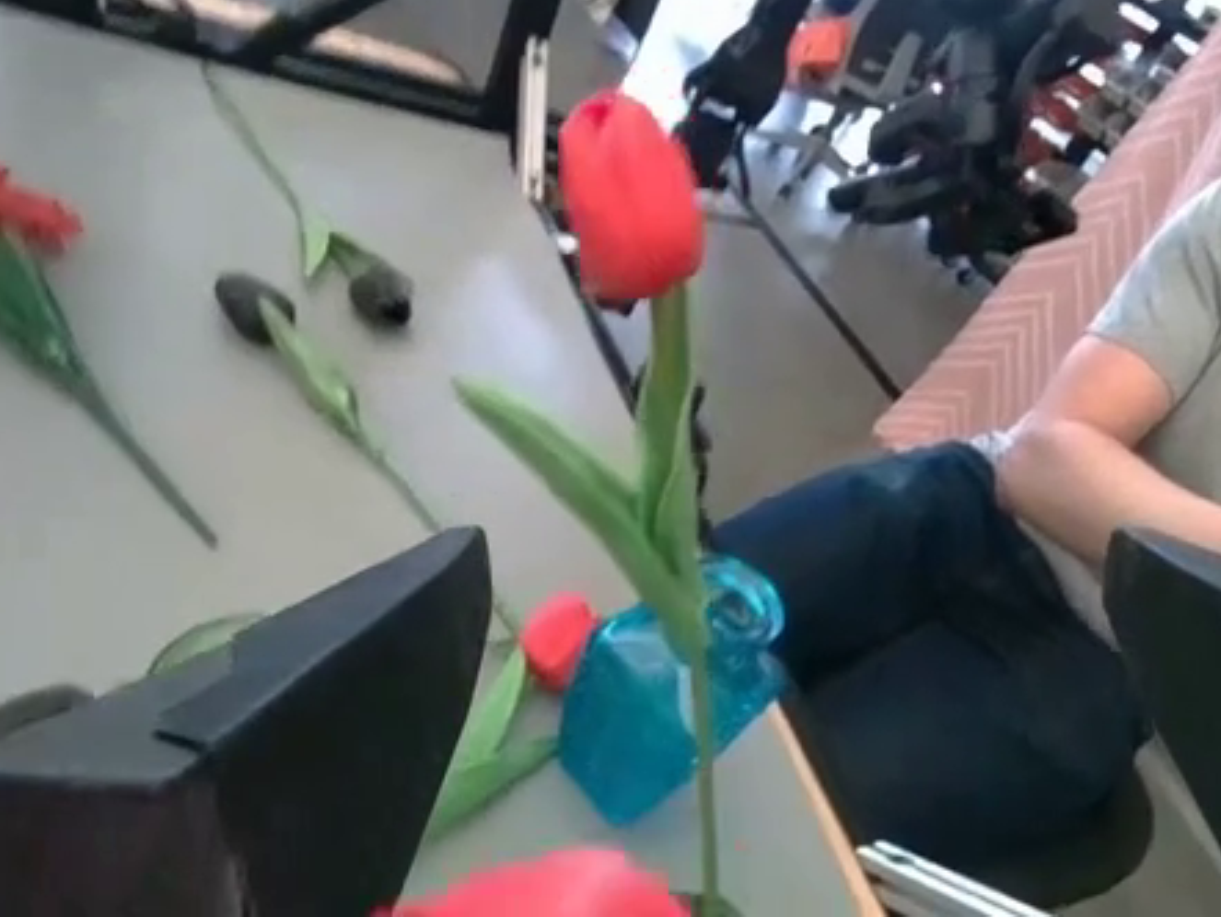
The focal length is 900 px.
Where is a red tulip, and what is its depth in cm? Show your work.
Location: (622, 161)
Edge pixels: (609, 91), (650, 297)
Apparent size = √((650 - 609)² + (297 - 91)²) = 210 px
Actual size ≈ 4.8 cm
Distance from the camera = focal length × actual size / apparent size = 900 × 4.8 / 210 = 20.6 cm
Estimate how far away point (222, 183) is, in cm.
62.5
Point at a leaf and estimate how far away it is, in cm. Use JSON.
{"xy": [476, 780], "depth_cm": 37.3}
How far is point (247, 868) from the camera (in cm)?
6.1
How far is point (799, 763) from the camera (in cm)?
47.0
